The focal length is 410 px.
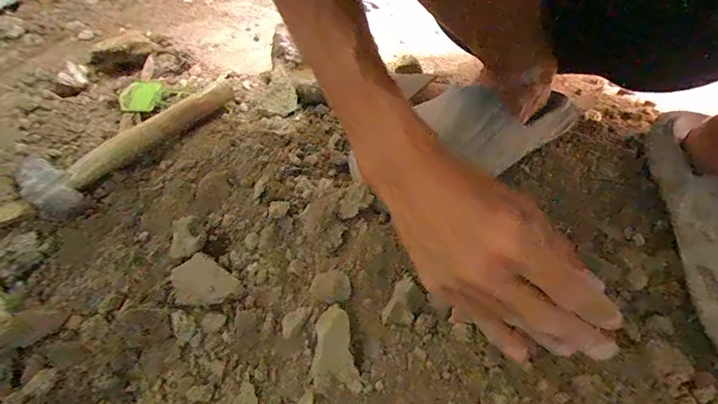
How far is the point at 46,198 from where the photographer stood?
1.181 feet

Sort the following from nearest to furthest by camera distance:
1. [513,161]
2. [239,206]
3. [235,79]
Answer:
1. [239,206]
2. [513,161]
3. [235,79]

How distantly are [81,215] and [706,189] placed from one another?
560 mm

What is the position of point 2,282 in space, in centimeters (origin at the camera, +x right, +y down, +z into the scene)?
(-31.6, 7.1, 35.4)

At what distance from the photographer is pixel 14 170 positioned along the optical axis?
40.4 centimetres

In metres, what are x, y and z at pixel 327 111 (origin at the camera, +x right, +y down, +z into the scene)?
(-0.040, -0.116, 0.520)

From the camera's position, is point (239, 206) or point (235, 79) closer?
point (239, 206)

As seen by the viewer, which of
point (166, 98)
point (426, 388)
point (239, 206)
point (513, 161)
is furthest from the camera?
point (166, 98)

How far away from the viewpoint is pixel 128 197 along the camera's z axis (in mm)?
403

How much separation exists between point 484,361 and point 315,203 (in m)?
0.192

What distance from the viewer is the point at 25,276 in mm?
357

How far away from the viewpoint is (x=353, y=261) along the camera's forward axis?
347 millimetres

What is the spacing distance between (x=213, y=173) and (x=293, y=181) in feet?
0.286

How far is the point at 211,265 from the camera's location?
1.151ft

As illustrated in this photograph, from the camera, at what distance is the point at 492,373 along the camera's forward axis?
0.302 metres

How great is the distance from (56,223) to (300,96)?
0.965ft

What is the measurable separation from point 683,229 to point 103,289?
0.506m

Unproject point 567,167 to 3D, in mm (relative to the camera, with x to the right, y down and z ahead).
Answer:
(229, -38, 450)

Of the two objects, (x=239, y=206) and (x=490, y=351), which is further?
(x=239, y=206)

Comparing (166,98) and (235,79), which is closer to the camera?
(166,98)

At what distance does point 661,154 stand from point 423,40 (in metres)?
0.459

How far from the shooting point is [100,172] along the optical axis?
0.398 m

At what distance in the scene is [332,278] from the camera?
0.340 metres
